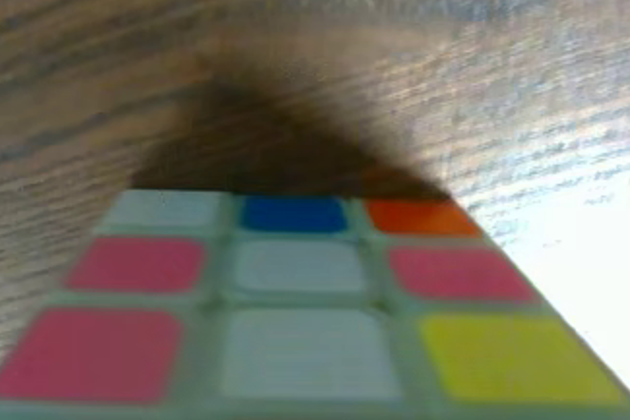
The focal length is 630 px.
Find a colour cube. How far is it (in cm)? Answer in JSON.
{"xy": [297, 366], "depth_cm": 5.9}
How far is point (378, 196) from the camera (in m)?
0.10
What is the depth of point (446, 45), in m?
0.10
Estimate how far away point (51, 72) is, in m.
0.10
